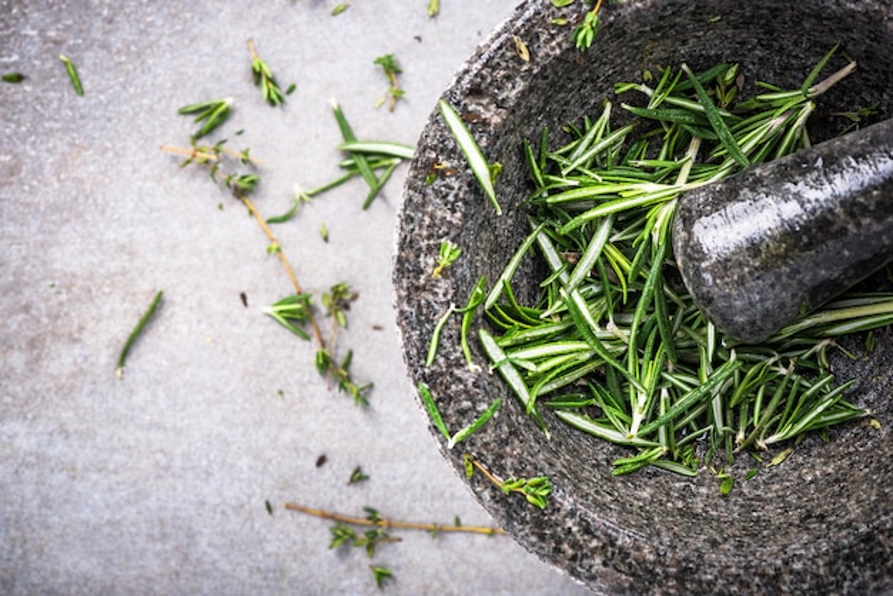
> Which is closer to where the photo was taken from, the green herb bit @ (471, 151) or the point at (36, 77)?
The green herb bit @ (471, 151).
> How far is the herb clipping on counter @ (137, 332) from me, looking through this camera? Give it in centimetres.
About 35.6 centimetres.
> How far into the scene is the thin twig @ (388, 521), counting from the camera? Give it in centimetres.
About 35.6 centimetres.
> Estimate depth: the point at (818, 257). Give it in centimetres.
About 26.9 centimetres.
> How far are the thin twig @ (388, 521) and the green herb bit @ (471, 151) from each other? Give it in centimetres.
About 12.4 centimetres.
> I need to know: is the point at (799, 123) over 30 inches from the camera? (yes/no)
No.
